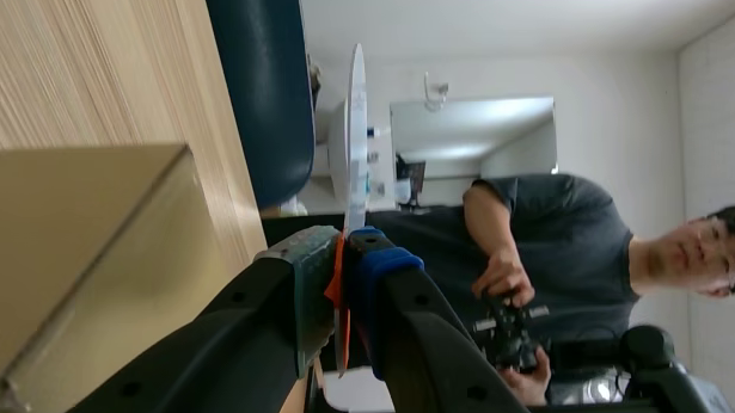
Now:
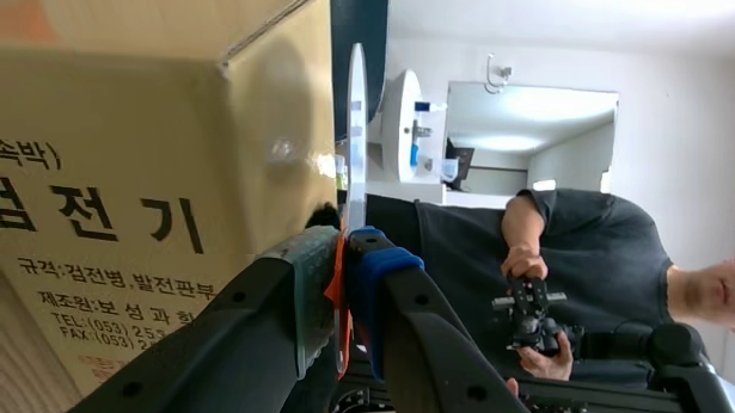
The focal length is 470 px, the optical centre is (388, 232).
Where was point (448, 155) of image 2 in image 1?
[400, 175]
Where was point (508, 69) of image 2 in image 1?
[445, 86]
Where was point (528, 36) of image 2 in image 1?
[459, 50]
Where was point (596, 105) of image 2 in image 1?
[535, 106]
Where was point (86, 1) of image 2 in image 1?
out of view
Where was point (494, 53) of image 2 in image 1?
[429, 71]
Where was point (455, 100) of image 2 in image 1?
[399, 122]
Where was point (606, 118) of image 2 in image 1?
[546, 117]
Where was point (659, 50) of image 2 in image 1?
[584, 49]
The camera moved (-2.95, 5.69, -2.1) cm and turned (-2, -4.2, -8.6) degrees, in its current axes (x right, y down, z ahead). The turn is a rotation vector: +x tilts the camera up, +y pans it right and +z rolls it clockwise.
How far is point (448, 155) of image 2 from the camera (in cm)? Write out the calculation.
In image 1: (400, 175)
Lens distortion: small
Corrected for the turn = (400, 175) rotated by (2, 4.2, 8.6) degrees = (444, 163)
Parallax in y = 163 − 155 = 8 px, too small to triangulate
Depth by eye ≈ 294.9 cm
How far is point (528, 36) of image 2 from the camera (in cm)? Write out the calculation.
In image 1: (459, 50)
Lens distortion: small
Corrected for the turn = (459, 50) rotated by (2, 4.2, 8.6) degrees = (525, 44)
Parallax in y = 44 − 36 = 8 px, too small to triangulate
Depth by eye ≈ 253.6 cm
